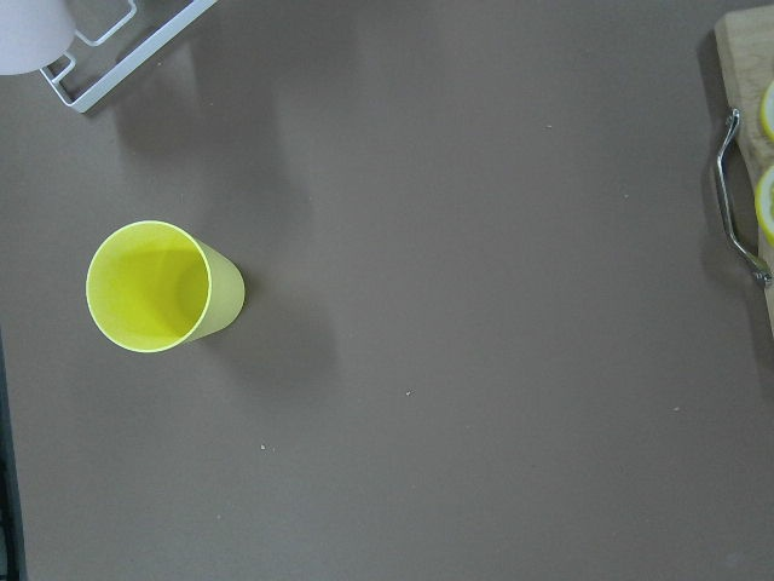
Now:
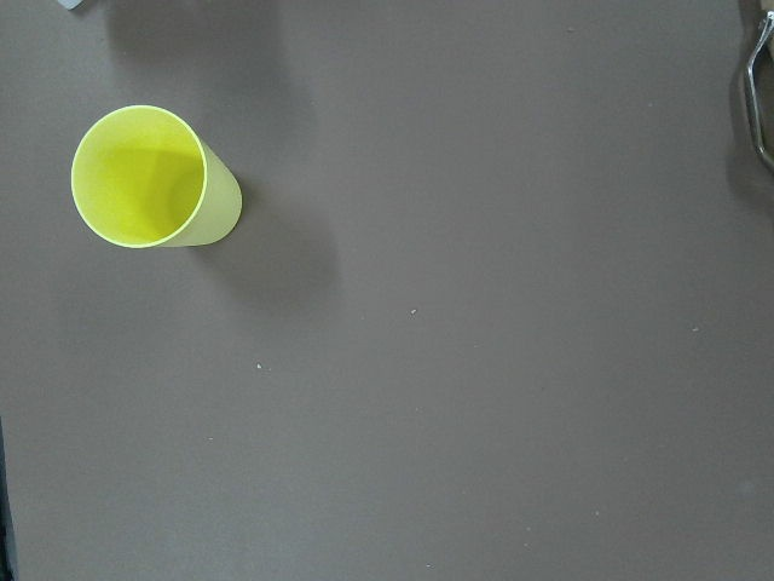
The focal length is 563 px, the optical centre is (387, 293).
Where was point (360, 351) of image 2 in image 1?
[359, 432]
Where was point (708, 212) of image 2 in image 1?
[684, 296]
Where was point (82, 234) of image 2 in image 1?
[95, 323]
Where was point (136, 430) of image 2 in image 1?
[147, 509]
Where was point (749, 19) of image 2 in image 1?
[717, 114]
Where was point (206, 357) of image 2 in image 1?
[213, 439]
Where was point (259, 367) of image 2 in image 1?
[263, 448]
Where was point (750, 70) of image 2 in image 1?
[719, 162]
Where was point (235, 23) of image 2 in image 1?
[236, 124]
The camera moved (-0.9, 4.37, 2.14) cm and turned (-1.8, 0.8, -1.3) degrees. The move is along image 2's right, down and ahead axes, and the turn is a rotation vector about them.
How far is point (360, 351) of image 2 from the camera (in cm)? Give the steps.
In image 1: (359, 432)
Lens distortion: small
With the camera's turn undone = (359, 432) rotated by (1.8, -0.8, 1.3) degrees = (348, 413)
Parallax in y = 413 - 351 = 62 px
Pixels from centre = 413 - 293 = 120 px
Depth = (focal length * move down - pixels from centre * move ahead) / parallax = (563 * 4.37 - 120 * 2.14) / 62 = (2460.31 - 256.8) / 62 = 2203.51 / 62 = 35.5 cm
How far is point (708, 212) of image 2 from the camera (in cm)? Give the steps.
In image 1: (684, 296)
Lens distortion: small
With the camera's turn undone = (684, 296) rotated by (1.8, -0.8, 1.3) degrees = (674, 285)
Parallax in y = 285 - 212 = 73 px
Pixels from centre = 285 - 293 = -8 px
Depth = (focal length * move down - pixels from centre * move ahead) / parallax = (563 * 4.37 - (-8) * 2.14) / 73 = (2460.31 - (-17.12)) / 73 = 2477.43 / 73 = 33.9 cm
